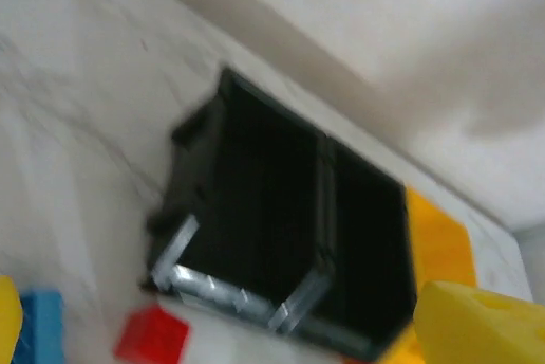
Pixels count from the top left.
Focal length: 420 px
<question>in this photo, which way does the red lego at (154, 337) have to slide to end up at the black container at (279, 229): right or left?</question>
<answer>right</answer>
<question>Is a 10 cm forward movement of the gripper going to undershoot the black container at (279, 229) with the fingertips?</question>
<answer>yes</answer>
<question>Relative to the black container at (279, 229), is the red lego at (154, 337) up or down in the image?</question>
<answer>down</answer>
